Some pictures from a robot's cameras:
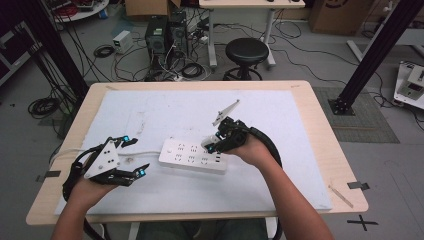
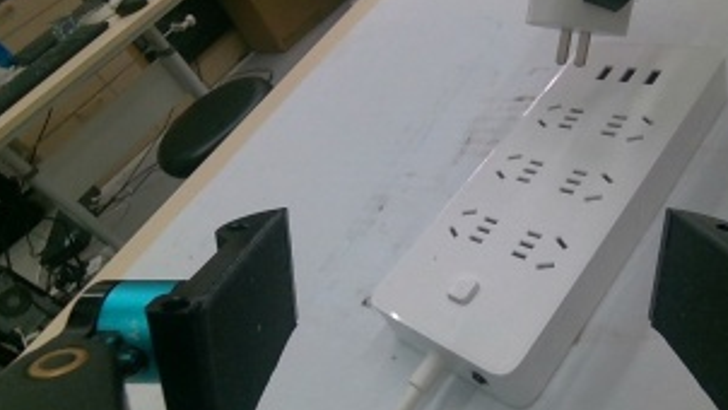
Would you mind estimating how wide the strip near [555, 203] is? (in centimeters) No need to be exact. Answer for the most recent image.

9

